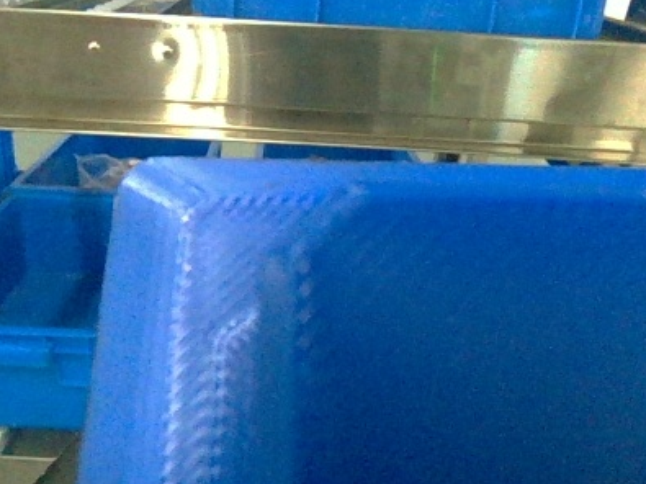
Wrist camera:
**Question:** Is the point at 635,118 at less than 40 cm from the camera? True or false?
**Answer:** False.

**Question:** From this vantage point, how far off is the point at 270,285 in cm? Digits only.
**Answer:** 6.3

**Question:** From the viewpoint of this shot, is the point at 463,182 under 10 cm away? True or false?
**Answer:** True.

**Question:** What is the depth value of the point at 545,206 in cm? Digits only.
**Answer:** 7.0

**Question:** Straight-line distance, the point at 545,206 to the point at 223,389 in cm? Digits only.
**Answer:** 3.8

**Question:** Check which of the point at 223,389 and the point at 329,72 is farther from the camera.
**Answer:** point at 329,72

